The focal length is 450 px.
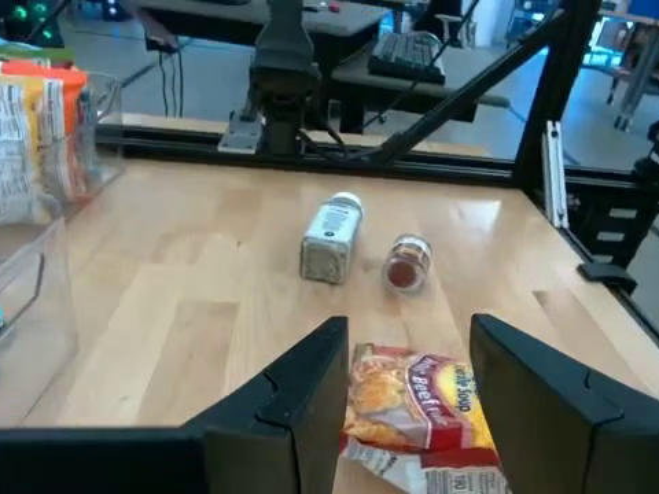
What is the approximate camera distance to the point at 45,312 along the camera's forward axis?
1.165 ft

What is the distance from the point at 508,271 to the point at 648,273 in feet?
7.074

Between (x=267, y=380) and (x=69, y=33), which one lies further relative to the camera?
(x=69, y=33)

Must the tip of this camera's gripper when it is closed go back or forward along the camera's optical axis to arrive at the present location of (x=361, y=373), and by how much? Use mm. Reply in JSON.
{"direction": "forward", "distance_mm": 180}

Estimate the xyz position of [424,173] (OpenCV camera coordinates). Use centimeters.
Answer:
(13.8, -10.6, 63.3)

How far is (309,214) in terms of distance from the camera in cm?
52.5

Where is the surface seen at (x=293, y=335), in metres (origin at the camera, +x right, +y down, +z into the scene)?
(-0.028, 0.070, 0.356)

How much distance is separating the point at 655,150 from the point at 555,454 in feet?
2.592

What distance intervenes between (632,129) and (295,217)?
456.9 cm

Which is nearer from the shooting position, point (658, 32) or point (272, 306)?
point (272, 306)

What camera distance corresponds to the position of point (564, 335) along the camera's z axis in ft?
1.244

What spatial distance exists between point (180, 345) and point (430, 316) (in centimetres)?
20.6

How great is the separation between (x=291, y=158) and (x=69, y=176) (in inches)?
10.37

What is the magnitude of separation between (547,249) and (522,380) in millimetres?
486

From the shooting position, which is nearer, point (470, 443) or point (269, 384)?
point (269, 384)

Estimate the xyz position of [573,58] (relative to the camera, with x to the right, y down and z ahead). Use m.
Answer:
(0.311, -0.241, 0.543)

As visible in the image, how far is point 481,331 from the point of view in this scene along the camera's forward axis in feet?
0.307

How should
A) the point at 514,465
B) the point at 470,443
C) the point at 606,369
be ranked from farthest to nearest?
the point at 606,369, the point at 470,443, the point at 514,465

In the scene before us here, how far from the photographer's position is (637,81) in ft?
12.973

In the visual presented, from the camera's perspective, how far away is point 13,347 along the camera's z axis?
0.323 m

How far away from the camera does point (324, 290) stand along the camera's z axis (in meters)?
0.407

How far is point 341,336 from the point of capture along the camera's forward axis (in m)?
0.092

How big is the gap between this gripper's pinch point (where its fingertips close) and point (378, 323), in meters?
0.272

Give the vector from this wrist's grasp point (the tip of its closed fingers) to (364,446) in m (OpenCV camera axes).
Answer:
(-0.002, 0.077, 0.107)

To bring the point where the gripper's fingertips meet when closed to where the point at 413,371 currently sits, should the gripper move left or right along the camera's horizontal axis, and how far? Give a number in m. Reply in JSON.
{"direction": "right", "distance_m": 0.033}

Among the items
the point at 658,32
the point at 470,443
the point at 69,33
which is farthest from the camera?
the point at 69,33

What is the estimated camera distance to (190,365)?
323 millimetres
